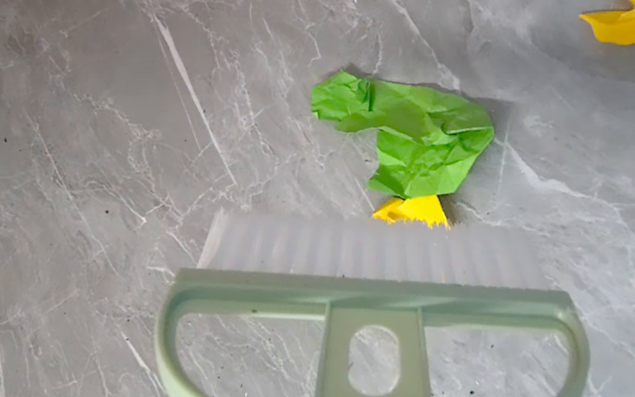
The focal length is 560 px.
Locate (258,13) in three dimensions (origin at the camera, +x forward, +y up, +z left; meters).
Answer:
(0.353, 0.108, 0.034)

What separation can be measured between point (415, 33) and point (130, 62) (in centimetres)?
20.3

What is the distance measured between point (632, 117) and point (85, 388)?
34.8cm

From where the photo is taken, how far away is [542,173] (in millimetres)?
260

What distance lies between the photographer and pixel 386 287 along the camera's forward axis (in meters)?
0.11

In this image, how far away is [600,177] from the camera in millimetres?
247

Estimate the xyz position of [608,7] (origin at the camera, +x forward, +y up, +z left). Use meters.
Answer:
(0.257, 0.087, -0.143)

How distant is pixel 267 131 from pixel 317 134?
3.3cm

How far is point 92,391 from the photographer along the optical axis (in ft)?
1.20

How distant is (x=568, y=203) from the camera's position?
25.2cm

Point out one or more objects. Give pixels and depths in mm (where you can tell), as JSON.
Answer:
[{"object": "brush", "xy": [373, 314], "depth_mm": 111}, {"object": "green wad", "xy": [412, 132], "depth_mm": 279}, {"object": "small yellow wad", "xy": [412, 211]}]

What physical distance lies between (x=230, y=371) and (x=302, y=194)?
0.10 meters

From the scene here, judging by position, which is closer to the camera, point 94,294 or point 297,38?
point 297,38

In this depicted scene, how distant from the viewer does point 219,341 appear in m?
0.33

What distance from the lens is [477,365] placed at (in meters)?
0.26

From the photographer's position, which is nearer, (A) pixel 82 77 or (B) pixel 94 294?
(B) pixel 94 294

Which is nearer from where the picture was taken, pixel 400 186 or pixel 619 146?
pixel 619 146

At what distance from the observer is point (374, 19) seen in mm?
316
